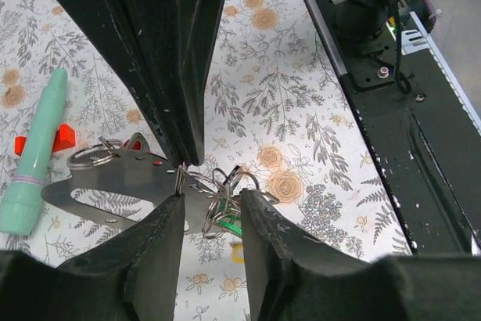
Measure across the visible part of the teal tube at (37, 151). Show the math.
Real span ~ 23.5 cm
Opposite edges: (12, 234), (63, 69)
Apparent span = sqrt((63 - 12)**2 + (234 - 69)**2) = 173 px
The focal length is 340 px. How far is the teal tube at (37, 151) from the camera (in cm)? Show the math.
Distance = focal length * real span / apparent span = 340 * 23.5 / 173 = 46.2 cm
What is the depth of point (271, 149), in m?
0.42
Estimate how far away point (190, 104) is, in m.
0.12
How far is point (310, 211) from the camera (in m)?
0.39
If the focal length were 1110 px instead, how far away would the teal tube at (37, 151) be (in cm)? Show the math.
Distance = focal length * real span / apparent span = 1110 * 23.5 / 173 = 150.8 cm
